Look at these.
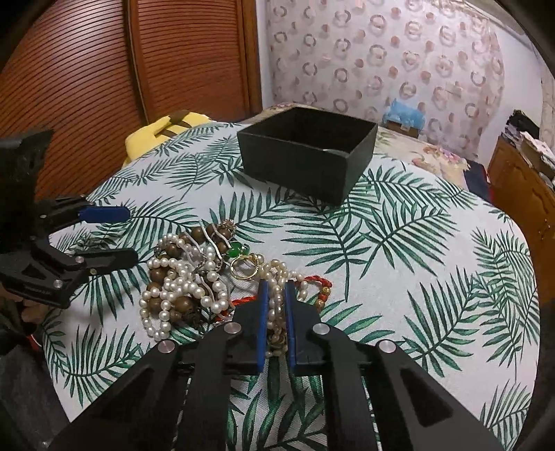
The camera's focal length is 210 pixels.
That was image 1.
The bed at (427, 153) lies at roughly 90.5 centimeters from the camera.
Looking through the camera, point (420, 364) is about 9.9 centimeters away.
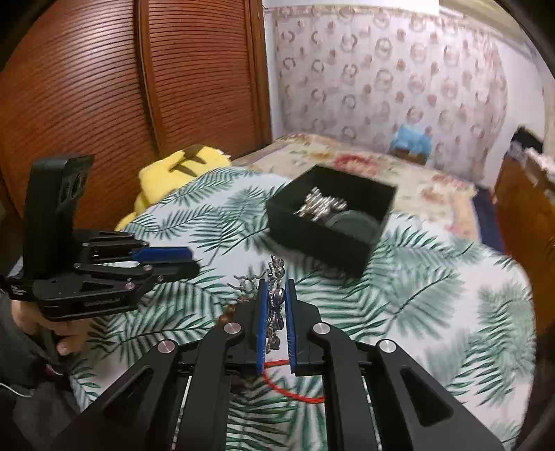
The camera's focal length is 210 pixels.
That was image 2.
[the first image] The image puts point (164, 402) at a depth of 4.4 centimeters.
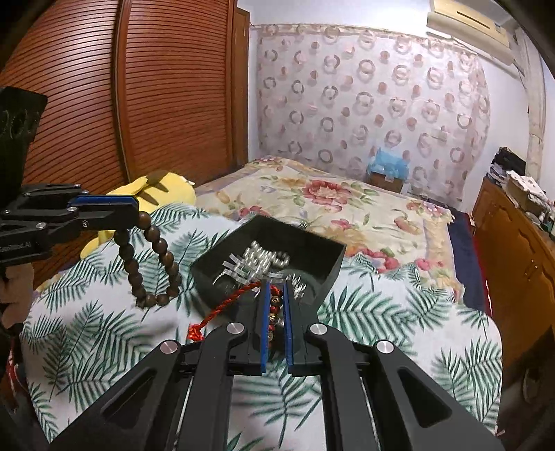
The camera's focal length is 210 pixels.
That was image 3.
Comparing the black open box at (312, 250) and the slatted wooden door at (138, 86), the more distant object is the slatted wooden door.
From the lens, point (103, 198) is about 11.5 centimeters away.
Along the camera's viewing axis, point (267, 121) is 204.4 centimeters out.
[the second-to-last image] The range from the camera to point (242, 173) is 42.5 centimeters.
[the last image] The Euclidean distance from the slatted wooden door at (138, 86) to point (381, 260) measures 117.8 centimeters.
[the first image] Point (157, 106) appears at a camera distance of 71.5 centimeters.
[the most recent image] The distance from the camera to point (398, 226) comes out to 88.8 centimeters.
